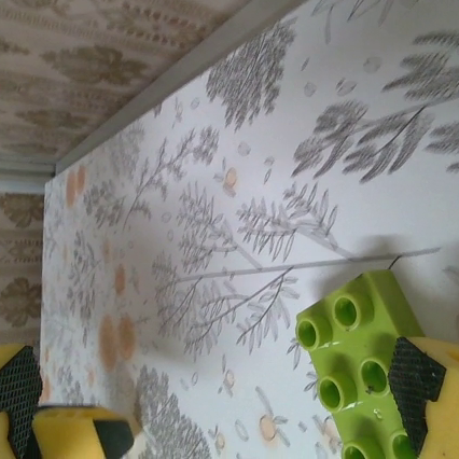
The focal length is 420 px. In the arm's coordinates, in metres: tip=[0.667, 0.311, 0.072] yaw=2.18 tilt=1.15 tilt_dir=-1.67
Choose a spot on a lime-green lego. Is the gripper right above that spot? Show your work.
Lime-green lego: at (361, 365)
Where the gripper would land: (333, 346)
Error right in the image ~ 0.009 m
Error up in the image ~ -0.004 m
Image right, in the arm's axes = (cos(yaw), sin(yaw)) = (cos(2.18), sin(2.18)) = (-0.572, 0.820)
Image up, in the arm's axes = (-sin(yaw), cos(yaw)) = (-0.820, -0.572)
Move = error right * image right + error up * image up = 0.009 * (-0.572, 0.820) + (-0.004) * (-0.820, -0.572) = (-0.002, 0.010) m
New position = tip + move = (0.667, 0.311) + (-0.002, 0.010) = (0.665, 0.321) m
Length of the move = sqrt((-0.002)**2 + 0.010**2) = 0.010 m
Lined up (within 0.02 m)? 0.010 < 0.02, so yes
